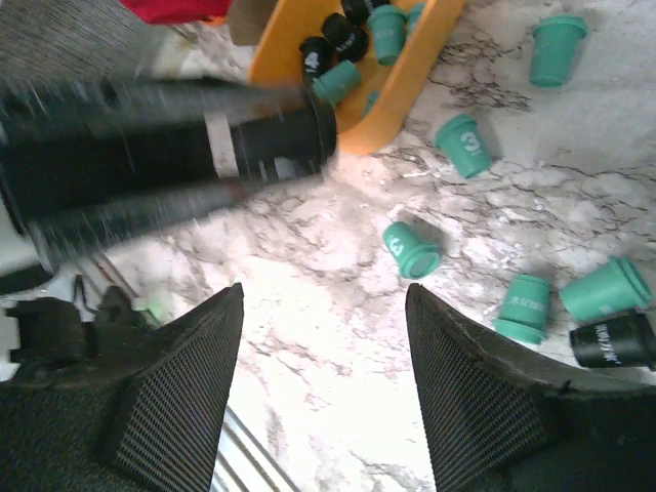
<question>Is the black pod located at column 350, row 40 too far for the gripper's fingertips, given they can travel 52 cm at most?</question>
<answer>No.</answer>
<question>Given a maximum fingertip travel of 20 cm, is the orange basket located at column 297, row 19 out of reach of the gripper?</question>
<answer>Yes.</answer>
